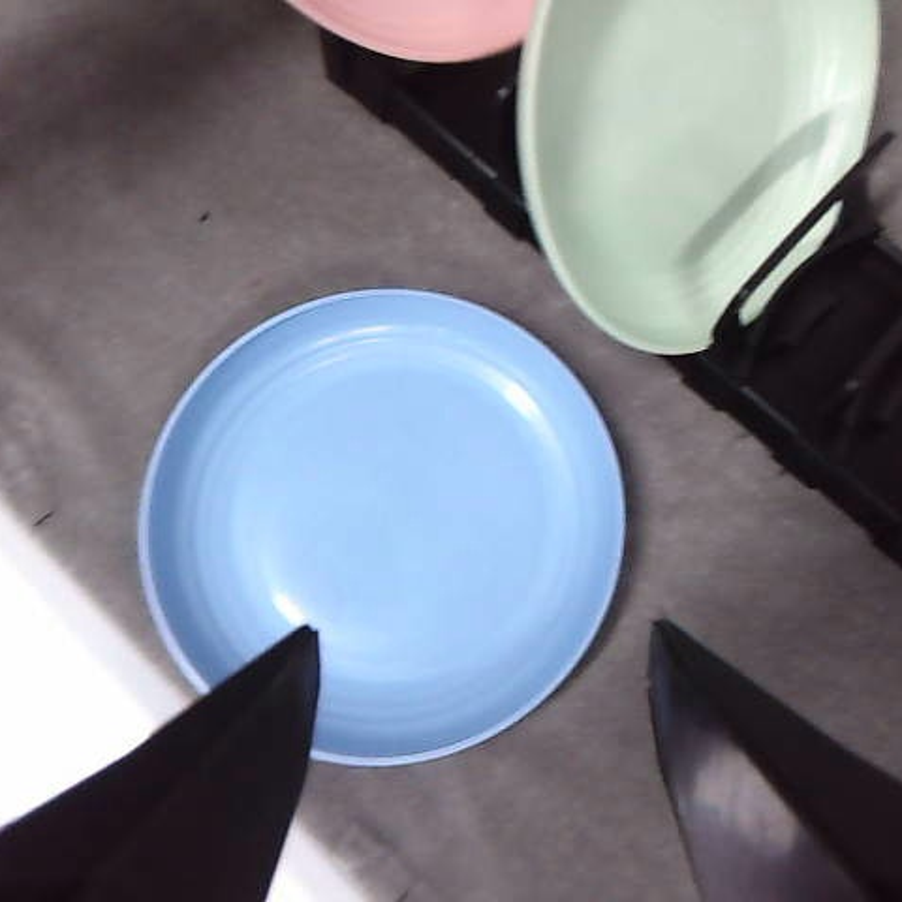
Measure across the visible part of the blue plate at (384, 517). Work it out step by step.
Real size ≈ 20.2 cm
Edges: (177, 402), (590, 645)
Size in the image = √((590 − 177)² + (645 − 402)²) = 479 px
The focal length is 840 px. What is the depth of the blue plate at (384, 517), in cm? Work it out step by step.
Distance from the camera = focal length × real size / size in the image = 840 × 20.2 / 479 = 35.4 cm
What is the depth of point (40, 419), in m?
0.385
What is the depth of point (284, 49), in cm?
44.1
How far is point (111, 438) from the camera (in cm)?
38.4
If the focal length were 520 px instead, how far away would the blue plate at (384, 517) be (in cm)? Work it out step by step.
Distance from the camera = focal length × real size / size in the image = 520 × 20.2 / 479 = 21.9 cm
